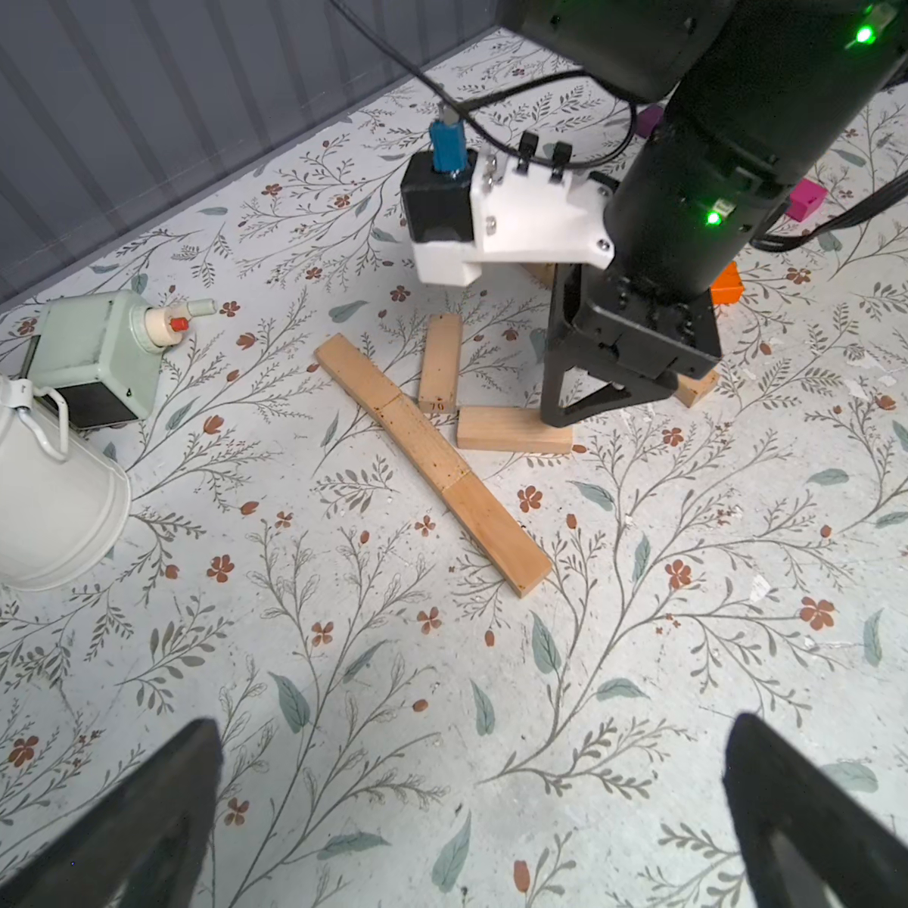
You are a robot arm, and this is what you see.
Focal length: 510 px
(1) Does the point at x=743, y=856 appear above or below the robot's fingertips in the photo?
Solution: below
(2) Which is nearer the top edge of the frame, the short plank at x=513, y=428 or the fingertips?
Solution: the short plank at x=513, y=428
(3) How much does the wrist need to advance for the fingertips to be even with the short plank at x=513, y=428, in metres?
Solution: 0.244 metres
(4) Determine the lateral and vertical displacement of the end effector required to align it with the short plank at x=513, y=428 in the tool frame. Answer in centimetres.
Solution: 2.9 centimetres to the right, then 5.1 centimetres down
